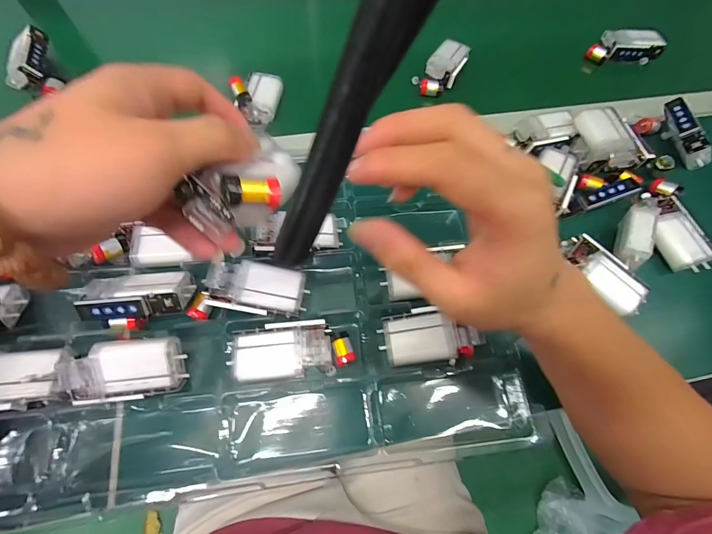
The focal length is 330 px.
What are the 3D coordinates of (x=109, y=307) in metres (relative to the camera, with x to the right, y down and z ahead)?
(-0.197, 0.033, 0.263)

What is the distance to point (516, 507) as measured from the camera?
86.3 cm

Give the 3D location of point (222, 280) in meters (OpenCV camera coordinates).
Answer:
(-0.112, 0.011, 0.278)

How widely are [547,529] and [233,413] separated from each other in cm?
96.4

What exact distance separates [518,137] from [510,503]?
939 millimetres

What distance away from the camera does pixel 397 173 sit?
139 millimetres

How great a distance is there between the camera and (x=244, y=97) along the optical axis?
375 millimetres

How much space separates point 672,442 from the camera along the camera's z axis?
0.210m

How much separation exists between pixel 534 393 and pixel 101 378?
1.118 ft

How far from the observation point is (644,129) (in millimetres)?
409

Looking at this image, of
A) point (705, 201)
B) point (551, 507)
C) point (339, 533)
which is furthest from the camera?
point (551, 507)

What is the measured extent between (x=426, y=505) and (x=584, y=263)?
0.320 metres

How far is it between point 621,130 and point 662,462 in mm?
327

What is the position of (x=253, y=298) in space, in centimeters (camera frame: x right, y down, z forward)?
(-8.6, 2.7, 27.7)

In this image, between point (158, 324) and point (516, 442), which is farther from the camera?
point (158, 324)

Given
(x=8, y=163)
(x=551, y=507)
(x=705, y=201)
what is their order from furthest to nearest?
(x=551, y=507) → (x=705, y=201) → (x=8, y=163)

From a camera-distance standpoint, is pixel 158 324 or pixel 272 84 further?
pixel 272 84

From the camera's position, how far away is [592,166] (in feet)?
1.243

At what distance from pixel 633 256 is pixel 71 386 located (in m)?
0.485

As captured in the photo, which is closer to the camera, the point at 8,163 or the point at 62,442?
the point at 8,163

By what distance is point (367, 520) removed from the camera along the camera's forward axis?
378 mm

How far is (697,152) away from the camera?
382mm

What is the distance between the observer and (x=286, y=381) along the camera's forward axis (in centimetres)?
27.4
